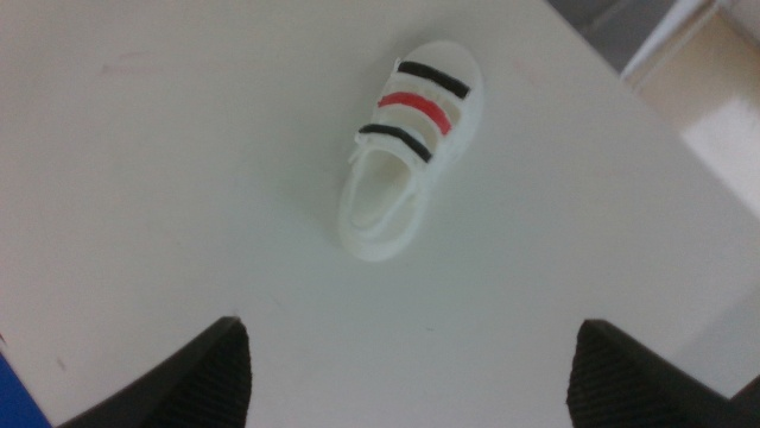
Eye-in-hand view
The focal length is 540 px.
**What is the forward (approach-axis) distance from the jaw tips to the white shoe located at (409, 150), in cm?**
16 cm ahead.

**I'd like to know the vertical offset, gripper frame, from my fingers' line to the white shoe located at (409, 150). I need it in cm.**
Looks like 1 cm up.

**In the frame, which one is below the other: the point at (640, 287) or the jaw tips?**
In the frame, the jaw tips are below the point at (640, 287).

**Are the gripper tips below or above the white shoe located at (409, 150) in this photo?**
The gripper tips appear below the white shoe located at (409, 150) in the photo.

